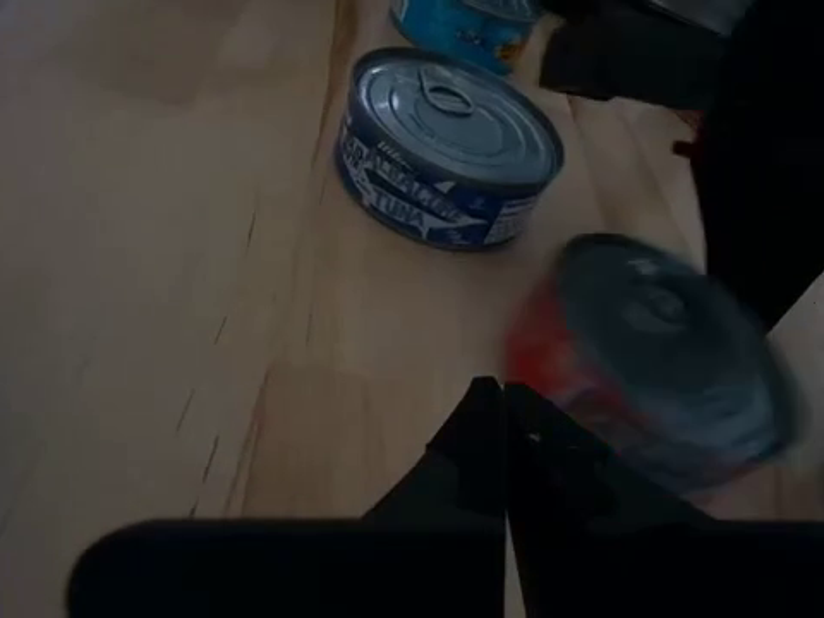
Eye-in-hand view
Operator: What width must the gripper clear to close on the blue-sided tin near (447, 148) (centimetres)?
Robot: 7.4cm
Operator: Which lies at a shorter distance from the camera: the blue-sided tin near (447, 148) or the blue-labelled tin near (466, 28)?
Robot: the blue-sided tin
